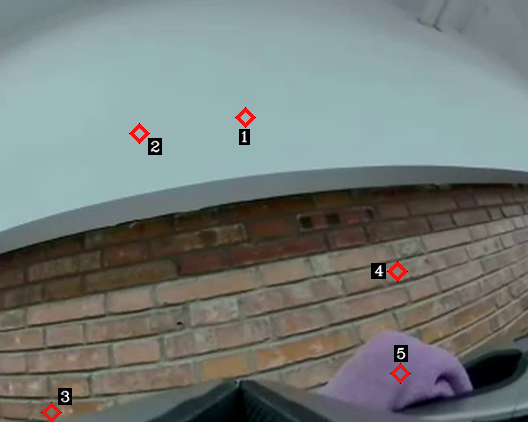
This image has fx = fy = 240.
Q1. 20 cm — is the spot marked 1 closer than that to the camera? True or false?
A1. False.

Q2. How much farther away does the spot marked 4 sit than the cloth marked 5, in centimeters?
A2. 44.8

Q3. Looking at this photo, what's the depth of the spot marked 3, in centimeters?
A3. 27.6

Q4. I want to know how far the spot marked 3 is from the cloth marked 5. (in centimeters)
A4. 66.4

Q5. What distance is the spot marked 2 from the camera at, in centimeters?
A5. 49.7

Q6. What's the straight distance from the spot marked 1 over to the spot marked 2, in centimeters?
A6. 24.1

